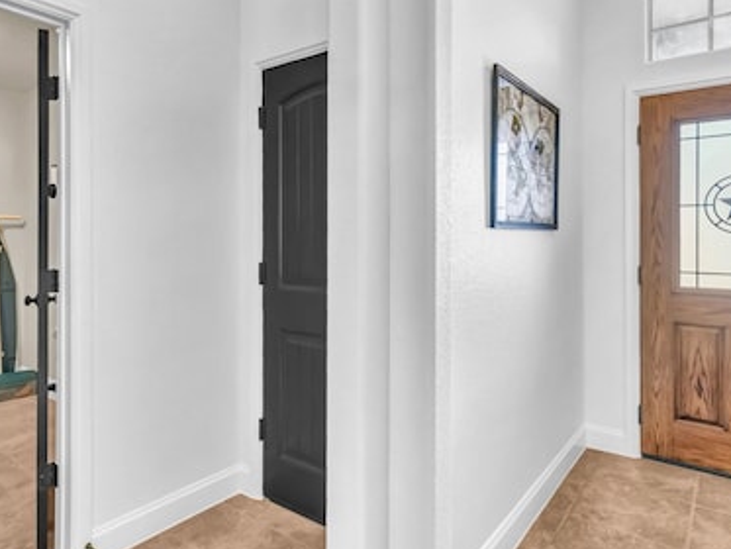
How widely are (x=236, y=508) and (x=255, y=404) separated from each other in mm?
474

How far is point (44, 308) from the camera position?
6.57 ft

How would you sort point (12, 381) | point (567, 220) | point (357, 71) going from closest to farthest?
point (357, 71)
point (567, 220)
point (12, 381)

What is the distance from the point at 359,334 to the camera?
4.83 ft

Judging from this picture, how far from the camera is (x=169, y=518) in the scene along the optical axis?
7.59 feet

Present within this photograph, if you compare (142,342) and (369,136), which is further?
(142,342)

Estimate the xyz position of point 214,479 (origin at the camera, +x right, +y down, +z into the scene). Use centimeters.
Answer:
(-72, 97, 253)

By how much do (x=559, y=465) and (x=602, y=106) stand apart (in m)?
2.02

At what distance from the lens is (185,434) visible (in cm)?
240

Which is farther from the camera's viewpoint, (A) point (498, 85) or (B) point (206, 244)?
(B) point (206, 244)

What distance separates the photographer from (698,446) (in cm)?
292

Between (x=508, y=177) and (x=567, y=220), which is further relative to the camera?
(x=567, y=220)

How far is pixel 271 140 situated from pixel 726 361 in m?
2.62

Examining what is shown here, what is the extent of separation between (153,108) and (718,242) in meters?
2.89

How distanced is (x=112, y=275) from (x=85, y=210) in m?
0.28

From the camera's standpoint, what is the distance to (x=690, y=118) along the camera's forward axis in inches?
112

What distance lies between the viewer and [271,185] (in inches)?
99.0

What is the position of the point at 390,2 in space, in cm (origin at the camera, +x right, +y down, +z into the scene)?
(7, -77, 147)

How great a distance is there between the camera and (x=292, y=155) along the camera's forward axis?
243 cm

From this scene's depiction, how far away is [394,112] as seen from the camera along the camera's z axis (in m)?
1.49

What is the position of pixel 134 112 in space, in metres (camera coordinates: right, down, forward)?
(-0.95, -0.67, 2.11)

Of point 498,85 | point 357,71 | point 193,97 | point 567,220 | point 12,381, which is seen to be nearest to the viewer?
point 357,71

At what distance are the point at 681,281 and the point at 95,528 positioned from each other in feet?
10.1
